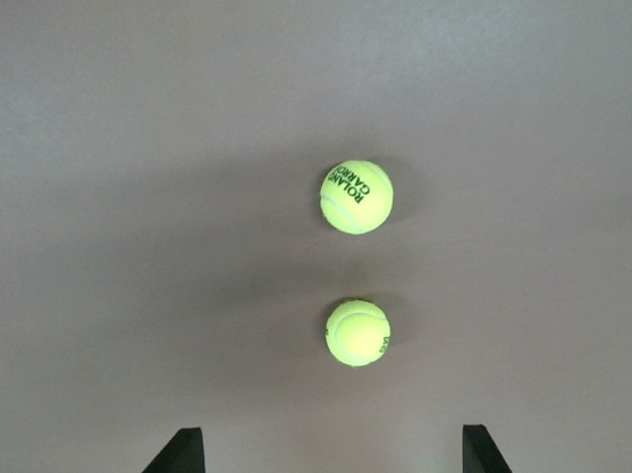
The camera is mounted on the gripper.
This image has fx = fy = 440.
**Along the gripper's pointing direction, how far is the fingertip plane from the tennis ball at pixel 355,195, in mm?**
Something like 228 millimetres.

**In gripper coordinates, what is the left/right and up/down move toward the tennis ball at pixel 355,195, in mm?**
The gripper should go 7 millimetres to the right and 102 millimetres up.

